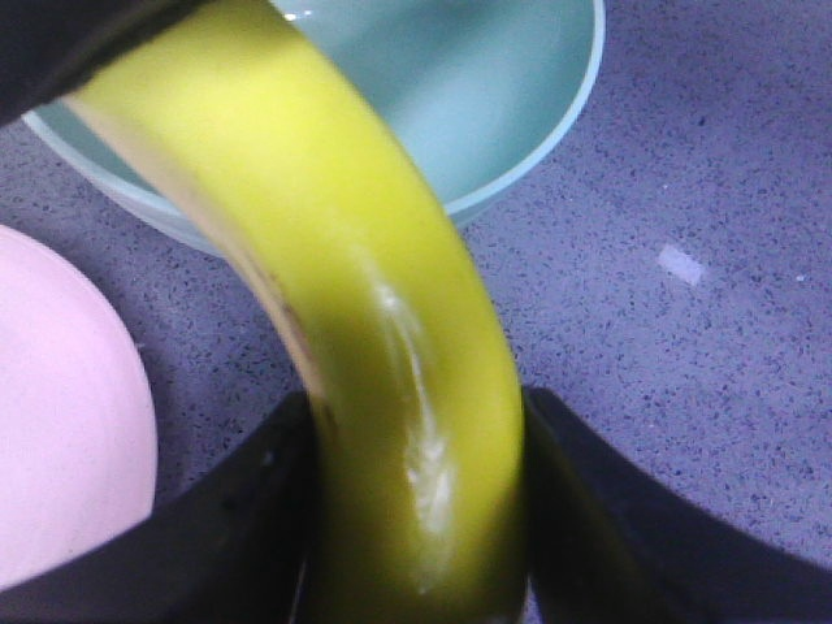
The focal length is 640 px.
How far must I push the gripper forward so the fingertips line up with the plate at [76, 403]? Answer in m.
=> 0.100
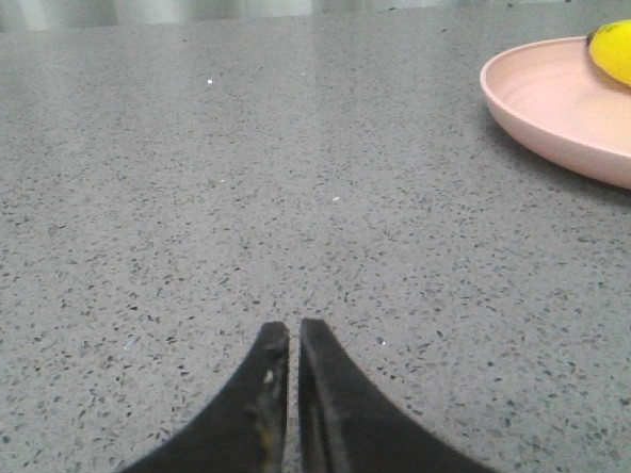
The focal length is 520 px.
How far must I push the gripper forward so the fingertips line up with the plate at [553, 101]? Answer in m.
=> 0.244
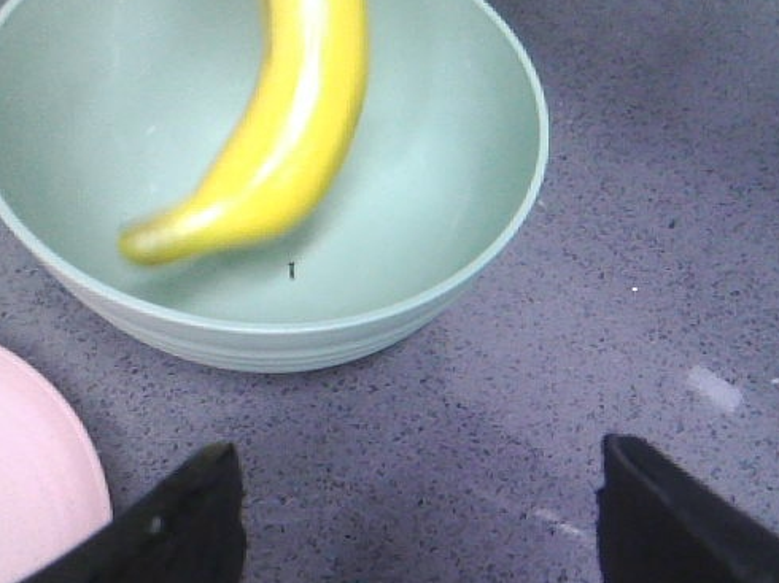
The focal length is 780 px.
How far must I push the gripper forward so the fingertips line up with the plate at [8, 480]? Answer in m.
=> 0.140
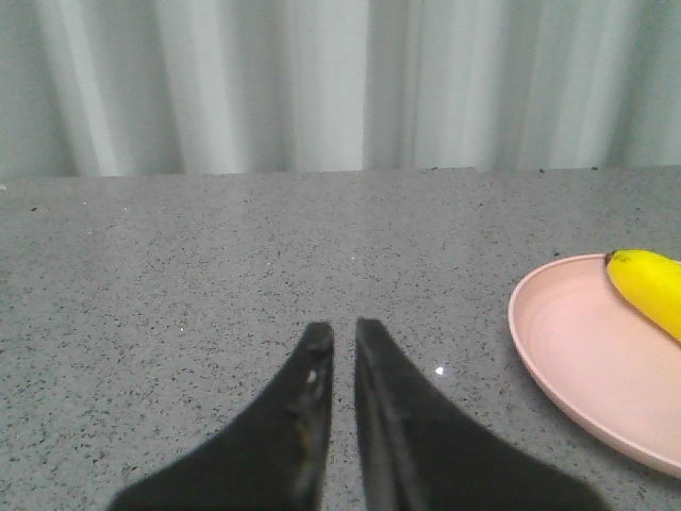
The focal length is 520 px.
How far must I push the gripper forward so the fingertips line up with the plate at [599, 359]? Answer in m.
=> 0.194
